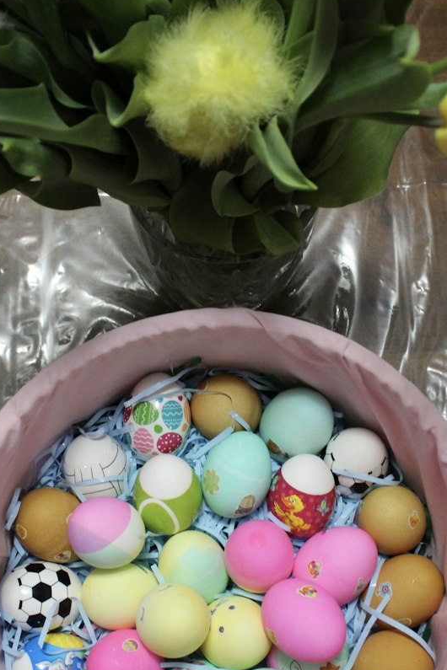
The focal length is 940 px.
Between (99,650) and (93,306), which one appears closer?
(99,650)

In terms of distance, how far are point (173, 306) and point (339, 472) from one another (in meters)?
0.18

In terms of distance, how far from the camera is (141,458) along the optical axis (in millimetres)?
669

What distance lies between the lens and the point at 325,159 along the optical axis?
18.5 inches

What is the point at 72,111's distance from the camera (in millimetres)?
447

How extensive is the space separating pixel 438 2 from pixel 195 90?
482 mm

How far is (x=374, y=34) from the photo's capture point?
399 millimetres

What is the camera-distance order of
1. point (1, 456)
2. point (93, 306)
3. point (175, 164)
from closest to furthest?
1. point (175, 164)
2. point (1, 456)
3. point (93, 306)

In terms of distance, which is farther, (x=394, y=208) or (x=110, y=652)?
(x=394, y=208)

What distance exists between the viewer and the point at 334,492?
0.66 m

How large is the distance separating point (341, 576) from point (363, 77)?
352mm

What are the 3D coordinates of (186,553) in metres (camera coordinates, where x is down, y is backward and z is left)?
(0.14, -0.63, 0.02)

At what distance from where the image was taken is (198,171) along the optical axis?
49 centimetres

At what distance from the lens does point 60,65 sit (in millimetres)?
438

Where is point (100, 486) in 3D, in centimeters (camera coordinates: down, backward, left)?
(10, -64, 8)

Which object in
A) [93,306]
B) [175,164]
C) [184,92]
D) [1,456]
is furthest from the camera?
[93,306]

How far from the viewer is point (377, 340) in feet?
2.34

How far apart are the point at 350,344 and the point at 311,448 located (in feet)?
0.32

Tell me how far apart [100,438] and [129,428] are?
2 centimetres

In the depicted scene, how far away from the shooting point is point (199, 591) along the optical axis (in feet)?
2.09

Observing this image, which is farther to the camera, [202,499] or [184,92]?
[202,499]

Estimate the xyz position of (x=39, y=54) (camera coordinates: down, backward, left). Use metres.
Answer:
(-0.13, -0.41, 0.08)

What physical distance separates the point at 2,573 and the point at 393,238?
380 millimetres
